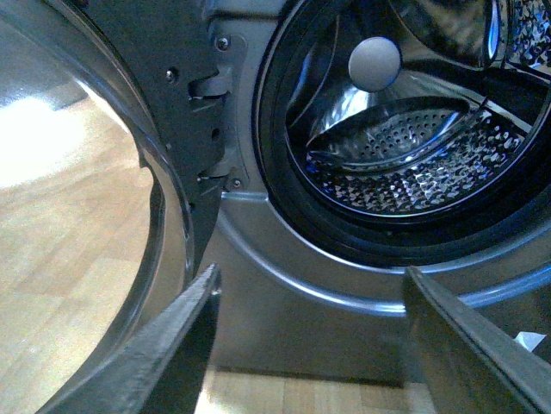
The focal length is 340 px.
how far away is the spot at [455, 305] from the spot at [498, 380]
a. 17 mm
b. 30 mm
Answer:
a
How far does the spot at [60, 15] lie from the point of view of this shot?
a. 95 mm
b. 22 mm
c. 58 mm
d. 36 mm
Answer:
c
Is the spot at [420, 310] farther from the camera than the spot at [162, 353], or is it the other way around?
a. the spot at [162, 353]
b. the spot at [420, 310]
Answer:
b
Measure the spot at [162, 353] to the spot at [516, 376], straight line.
a. 30 mm
b. 14 mm
c. 64 mm
Answer:
c
